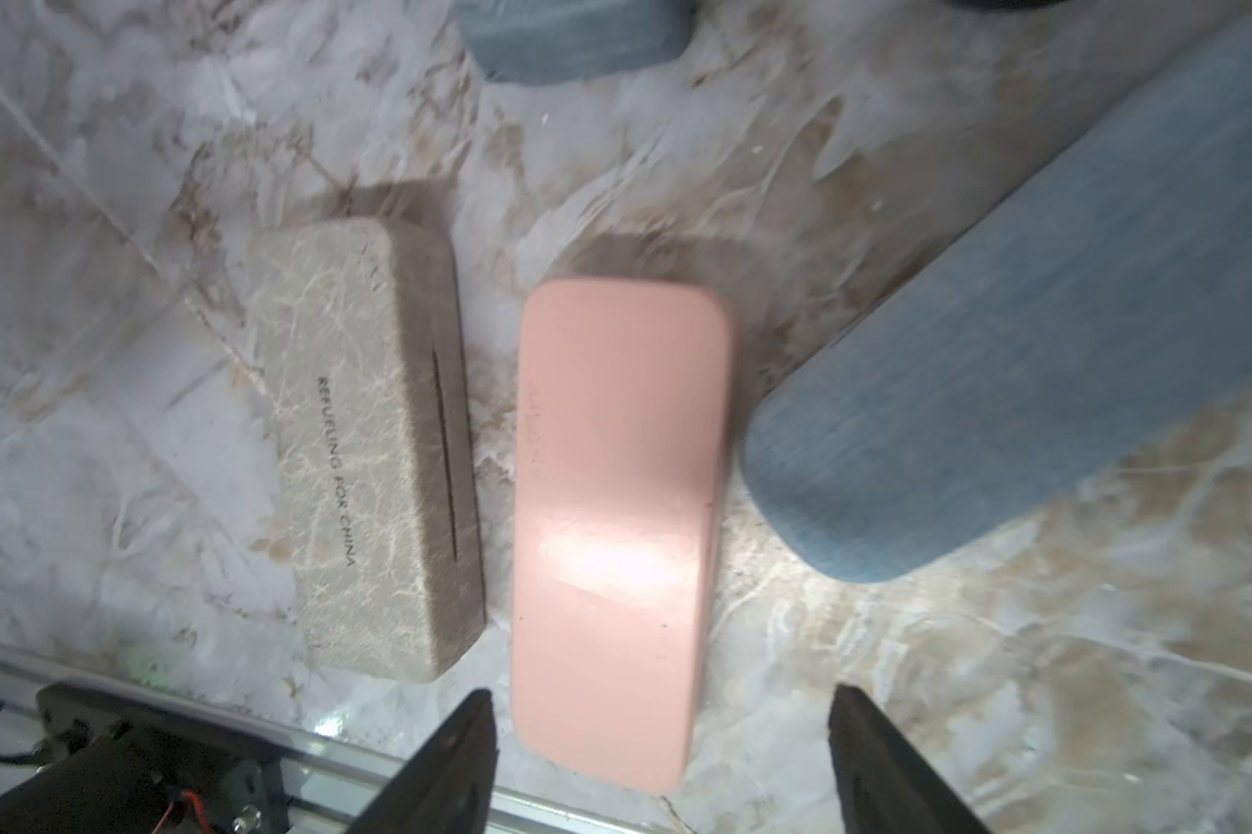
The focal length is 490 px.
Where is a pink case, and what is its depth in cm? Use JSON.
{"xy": [626, 344], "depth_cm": 14.6}
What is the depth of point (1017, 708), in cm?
16.1
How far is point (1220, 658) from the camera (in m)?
0.143
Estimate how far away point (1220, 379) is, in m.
0.105
